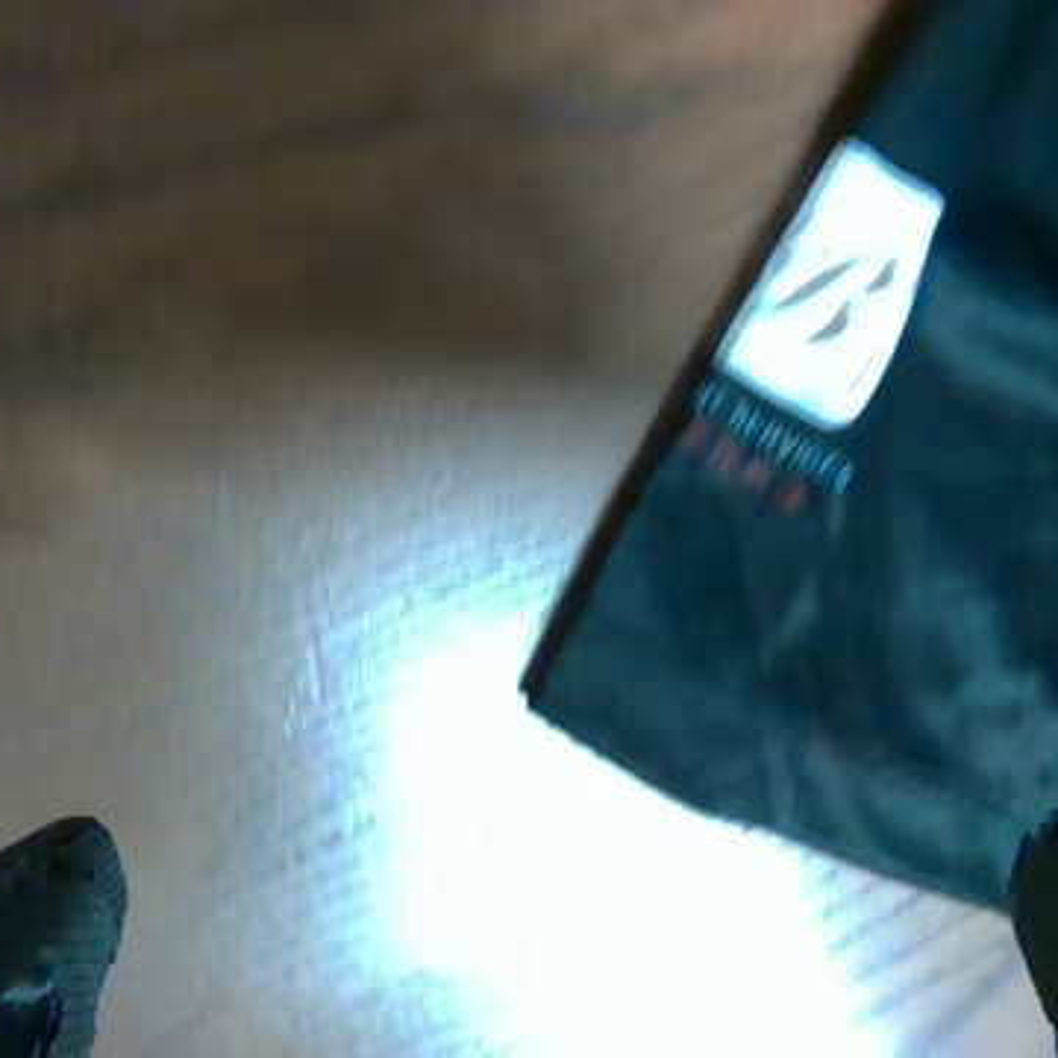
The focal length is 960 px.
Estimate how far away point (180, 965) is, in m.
0.152
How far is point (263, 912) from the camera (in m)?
0.153
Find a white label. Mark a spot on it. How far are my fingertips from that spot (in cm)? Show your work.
Where the fingertips would meet: pixel (564, 869), depth: about 9.5 cm
White label: pixel (809, 342), depth: about 15.5 cm
Ahead = object depth - fingertip depth = 15.5 - 9.5 = 6.0 cm
Right of the fingertips: about 3.9 cm
Down from the fingertips: about -6.4 cm
Straight-line distance = sqrt(ahead^2 + right^2 + down^2) = sqrt(6.0^2 + 3.9^2 + (-6.4)^2) = 9.6 cm
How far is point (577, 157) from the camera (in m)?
0.140
